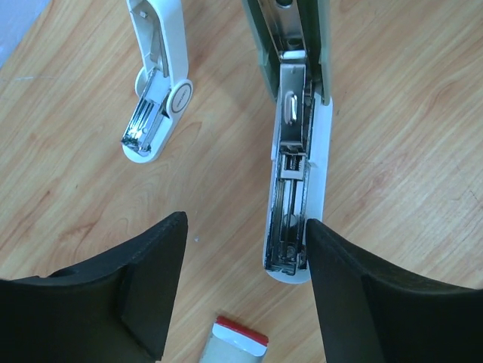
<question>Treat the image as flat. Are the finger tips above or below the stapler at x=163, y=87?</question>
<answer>In the image, the finger tips are below the stapler at x=163, y=87.</answer>
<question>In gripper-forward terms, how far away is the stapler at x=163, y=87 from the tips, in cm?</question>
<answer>The stapler at x=163, y=87: 8.1 cm.</answer>
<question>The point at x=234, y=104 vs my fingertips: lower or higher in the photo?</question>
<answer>The point at x=234, y=104 is higher in the photo.</answer>
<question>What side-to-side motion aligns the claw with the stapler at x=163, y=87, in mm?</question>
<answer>About 53 mm left, I think.</answer>
